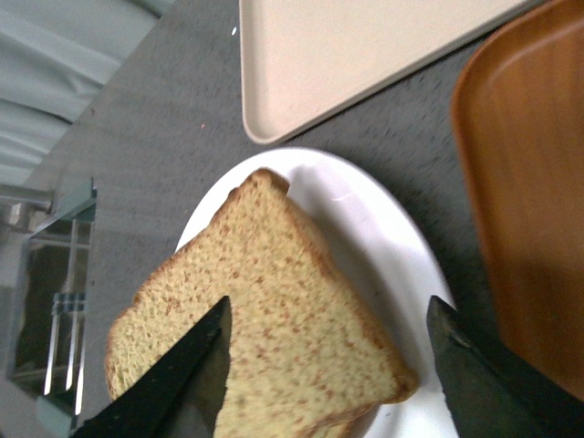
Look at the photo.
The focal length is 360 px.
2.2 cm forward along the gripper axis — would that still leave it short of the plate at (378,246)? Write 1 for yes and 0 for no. 1
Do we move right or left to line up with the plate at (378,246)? right
